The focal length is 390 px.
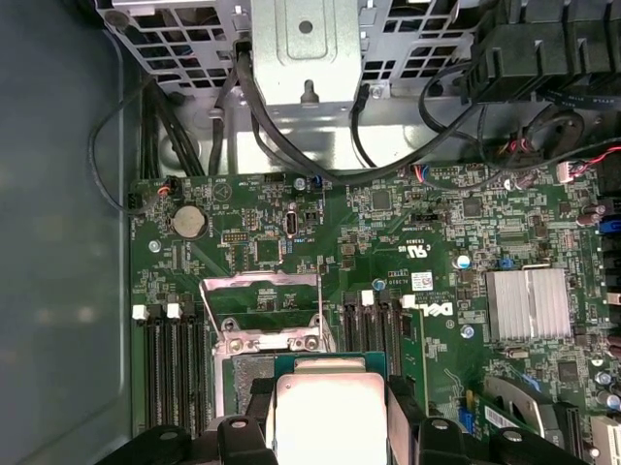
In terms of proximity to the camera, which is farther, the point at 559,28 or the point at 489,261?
the point at 489,261

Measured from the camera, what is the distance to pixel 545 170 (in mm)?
249

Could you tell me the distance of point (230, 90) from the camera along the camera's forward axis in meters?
0.26

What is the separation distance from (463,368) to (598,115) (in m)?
0.18

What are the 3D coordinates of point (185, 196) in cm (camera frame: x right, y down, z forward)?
(-7.9, -2.6, 24.9)

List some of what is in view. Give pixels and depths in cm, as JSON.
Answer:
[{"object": "cpu cover", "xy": [252, 279], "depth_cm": 24.4}, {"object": "white logo", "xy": [437, 309], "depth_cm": 24.1}, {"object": "circuit board", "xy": [292, 246], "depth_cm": 24.5}]

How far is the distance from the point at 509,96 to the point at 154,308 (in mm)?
228

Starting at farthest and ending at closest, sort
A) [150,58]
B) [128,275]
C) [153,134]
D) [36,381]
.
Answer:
[153,134] > [128,275] > [150,58] > [36,381]

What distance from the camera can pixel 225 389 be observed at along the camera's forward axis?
0.23 m

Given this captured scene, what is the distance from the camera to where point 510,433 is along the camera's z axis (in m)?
0.10

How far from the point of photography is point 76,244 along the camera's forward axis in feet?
0.64

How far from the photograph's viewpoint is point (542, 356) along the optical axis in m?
0.24

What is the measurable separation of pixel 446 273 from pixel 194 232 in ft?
0.53

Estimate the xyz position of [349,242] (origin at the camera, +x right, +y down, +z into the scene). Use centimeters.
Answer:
(2.6, 0.4, 24.6)

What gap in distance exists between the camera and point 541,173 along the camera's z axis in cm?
24.9

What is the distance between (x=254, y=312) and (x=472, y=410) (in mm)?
142

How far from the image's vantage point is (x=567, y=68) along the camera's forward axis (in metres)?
0.18

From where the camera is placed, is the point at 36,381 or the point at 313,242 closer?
the point at 36,381
